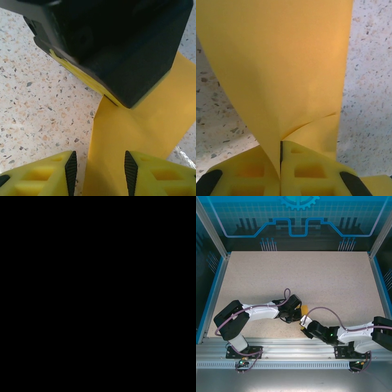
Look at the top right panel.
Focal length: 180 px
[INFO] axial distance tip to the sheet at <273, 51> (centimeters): 2.5
